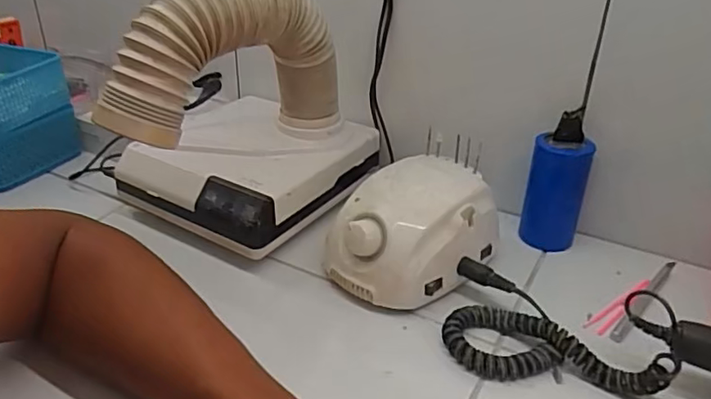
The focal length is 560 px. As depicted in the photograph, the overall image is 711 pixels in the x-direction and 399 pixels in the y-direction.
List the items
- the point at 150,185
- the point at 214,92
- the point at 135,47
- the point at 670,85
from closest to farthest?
the point at 135,47, the point at 150,185, the point at 670,85, the point at 214,92

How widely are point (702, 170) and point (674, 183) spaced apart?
28mm

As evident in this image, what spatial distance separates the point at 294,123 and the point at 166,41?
0.20 m

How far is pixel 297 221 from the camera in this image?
1.677ft

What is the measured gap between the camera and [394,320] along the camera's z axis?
1.472ft

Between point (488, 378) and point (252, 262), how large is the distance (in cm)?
21.9

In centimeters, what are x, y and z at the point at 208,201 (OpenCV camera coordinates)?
(-13.0, 0.2, 48.8)

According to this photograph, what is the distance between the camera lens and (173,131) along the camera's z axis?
15.23 inches

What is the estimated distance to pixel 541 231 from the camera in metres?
0.54

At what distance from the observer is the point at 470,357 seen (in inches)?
16.03

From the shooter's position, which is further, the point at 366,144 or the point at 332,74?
the point at 366,144

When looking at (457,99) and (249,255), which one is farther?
(457,99)

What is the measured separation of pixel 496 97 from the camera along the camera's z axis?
0.65 meters

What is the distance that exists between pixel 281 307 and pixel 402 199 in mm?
135

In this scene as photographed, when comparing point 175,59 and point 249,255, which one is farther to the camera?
point 249,255

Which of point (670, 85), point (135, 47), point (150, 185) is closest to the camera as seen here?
point (135, 47)

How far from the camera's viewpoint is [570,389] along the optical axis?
398 mm

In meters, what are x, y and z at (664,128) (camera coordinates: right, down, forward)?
(0.316, -0.073, 0.597)

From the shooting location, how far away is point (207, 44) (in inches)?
15.39

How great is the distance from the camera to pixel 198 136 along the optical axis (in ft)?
1.82

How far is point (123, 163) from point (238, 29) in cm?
21.1

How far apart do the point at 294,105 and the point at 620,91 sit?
336 millimetres

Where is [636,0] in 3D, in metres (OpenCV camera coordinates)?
(0.258, -0.184, 0.531)
